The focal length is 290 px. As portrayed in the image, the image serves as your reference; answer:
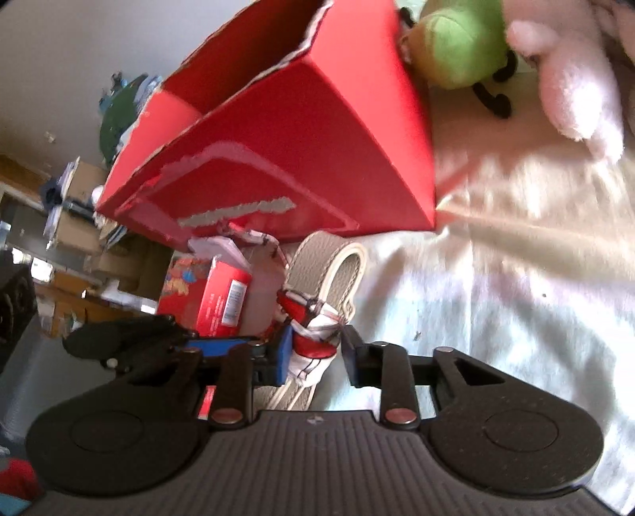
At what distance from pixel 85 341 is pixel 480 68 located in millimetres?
290

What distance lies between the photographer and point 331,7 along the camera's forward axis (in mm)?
83

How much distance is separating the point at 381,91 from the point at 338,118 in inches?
1.42

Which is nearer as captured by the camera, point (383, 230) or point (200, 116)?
point (383, 230)

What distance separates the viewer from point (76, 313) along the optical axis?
5.249 ft

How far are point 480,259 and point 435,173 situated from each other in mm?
67

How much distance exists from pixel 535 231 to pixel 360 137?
10.8 cm

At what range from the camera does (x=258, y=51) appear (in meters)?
0.248

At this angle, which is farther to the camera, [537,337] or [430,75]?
[430,75]

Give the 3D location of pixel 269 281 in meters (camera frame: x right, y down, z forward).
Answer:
(-0.037, 0.020, 0.224)

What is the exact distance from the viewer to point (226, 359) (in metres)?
0.083

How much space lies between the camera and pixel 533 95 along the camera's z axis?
144 millimetres

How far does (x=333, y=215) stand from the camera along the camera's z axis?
17.0 centimetres

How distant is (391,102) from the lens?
0.123 meters

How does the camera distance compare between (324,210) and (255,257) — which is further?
(255,257)

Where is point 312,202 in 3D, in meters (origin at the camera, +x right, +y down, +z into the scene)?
(-0.003, -0.029, 0.159)

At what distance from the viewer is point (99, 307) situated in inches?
71.37

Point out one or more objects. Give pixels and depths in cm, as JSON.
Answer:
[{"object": "strap", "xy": [337, 258], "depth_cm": 14.4}, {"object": "red box", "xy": [297, 139], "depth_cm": 11.1}, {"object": "scarf knot", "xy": [313, 341], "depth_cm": 13.4}]
